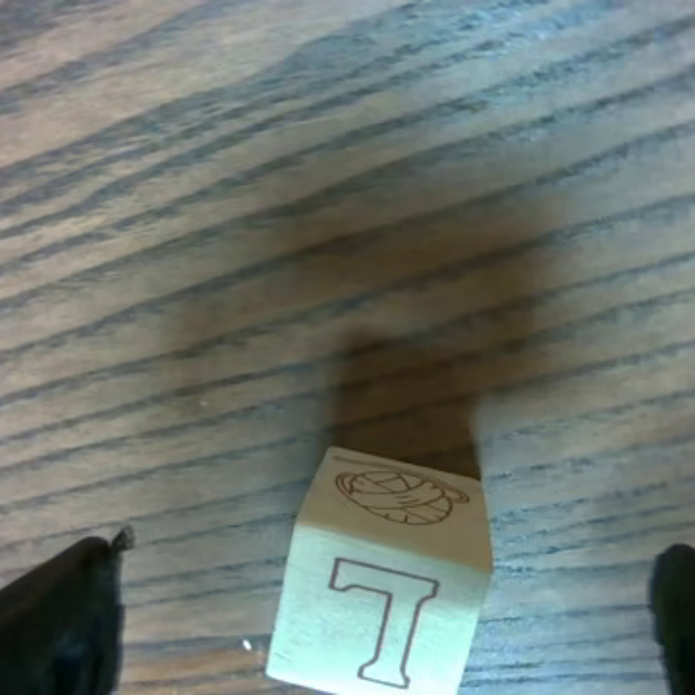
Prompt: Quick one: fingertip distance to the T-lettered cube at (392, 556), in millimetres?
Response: 7 millimetres.

